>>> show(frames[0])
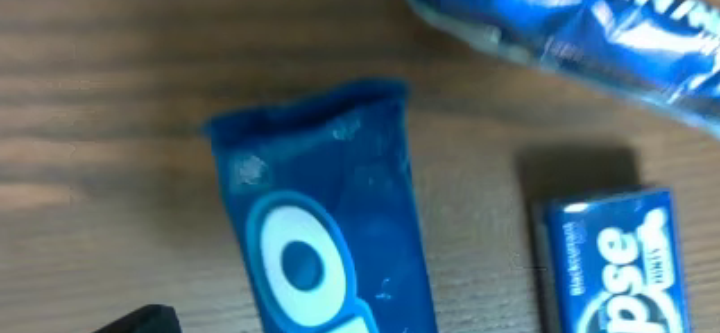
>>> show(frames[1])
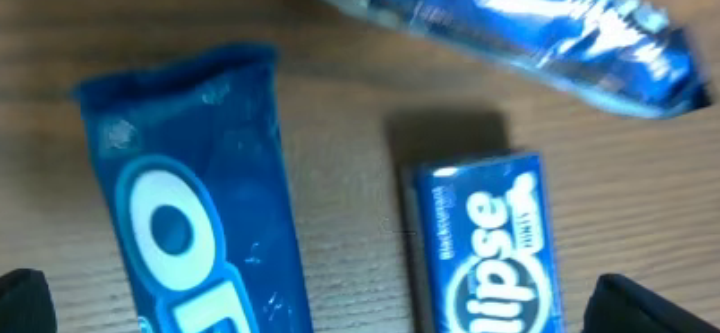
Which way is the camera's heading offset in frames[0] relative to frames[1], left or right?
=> Left.
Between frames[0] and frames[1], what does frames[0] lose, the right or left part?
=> Right.
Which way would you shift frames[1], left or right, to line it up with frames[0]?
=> Right.
